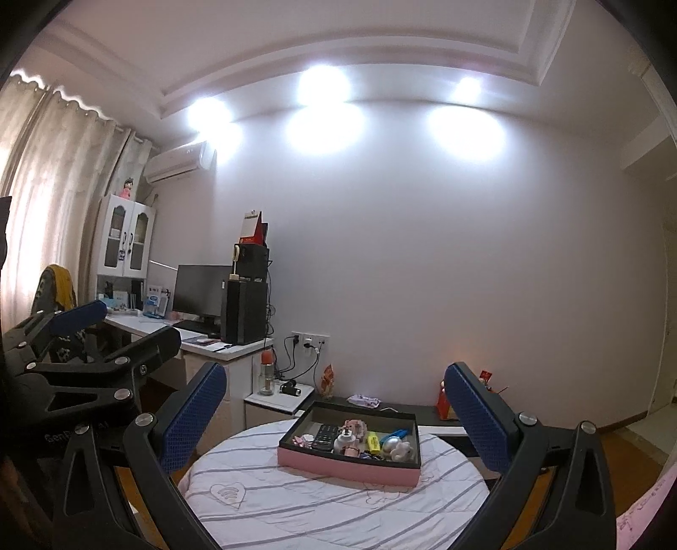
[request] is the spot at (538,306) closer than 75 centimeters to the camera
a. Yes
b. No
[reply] b
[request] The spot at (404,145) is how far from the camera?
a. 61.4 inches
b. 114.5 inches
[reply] a
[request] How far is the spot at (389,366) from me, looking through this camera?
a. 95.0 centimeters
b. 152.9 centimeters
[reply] b
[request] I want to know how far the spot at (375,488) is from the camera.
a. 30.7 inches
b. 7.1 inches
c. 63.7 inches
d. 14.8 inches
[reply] d
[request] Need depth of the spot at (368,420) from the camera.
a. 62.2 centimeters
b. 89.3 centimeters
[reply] a
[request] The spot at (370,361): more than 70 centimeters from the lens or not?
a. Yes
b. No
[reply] a
